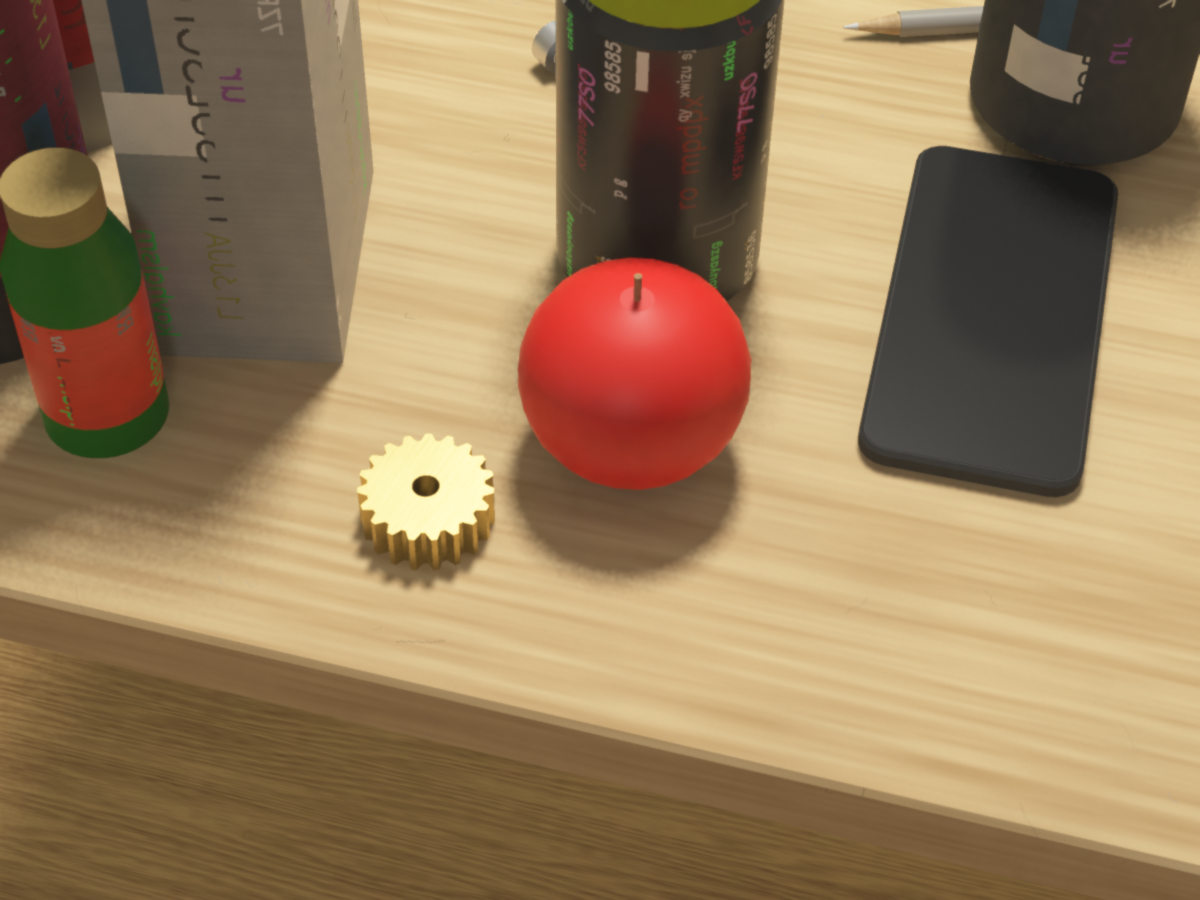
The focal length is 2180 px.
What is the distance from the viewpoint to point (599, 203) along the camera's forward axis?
2.379 feet

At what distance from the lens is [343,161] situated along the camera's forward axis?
730 mm

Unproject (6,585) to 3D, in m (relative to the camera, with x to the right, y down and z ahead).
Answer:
(-0.188, 0.043, 0.689)

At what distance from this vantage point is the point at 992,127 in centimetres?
82.3

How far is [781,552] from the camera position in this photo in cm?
70.2

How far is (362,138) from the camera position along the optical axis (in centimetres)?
77.6

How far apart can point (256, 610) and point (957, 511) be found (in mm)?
229

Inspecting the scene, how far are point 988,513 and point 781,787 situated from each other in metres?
0.123

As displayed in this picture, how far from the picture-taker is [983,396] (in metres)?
0.734

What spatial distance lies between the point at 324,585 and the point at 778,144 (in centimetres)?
25.9

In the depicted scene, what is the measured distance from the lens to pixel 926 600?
2.264ft

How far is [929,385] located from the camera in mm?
737

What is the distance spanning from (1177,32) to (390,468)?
0.320m

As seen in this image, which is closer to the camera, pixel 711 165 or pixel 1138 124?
pixel 711 165

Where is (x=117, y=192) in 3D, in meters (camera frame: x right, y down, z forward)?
(-0.178, -0.095, 0.803)

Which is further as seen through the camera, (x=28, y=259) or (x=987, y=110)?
(x=987, y=110)

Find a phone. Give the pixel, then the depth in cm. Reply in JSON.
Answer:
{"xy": [992, 323], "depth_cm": 75.6}

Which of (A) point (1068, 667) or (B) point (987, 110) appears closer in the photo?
(A) point (1068, 667)
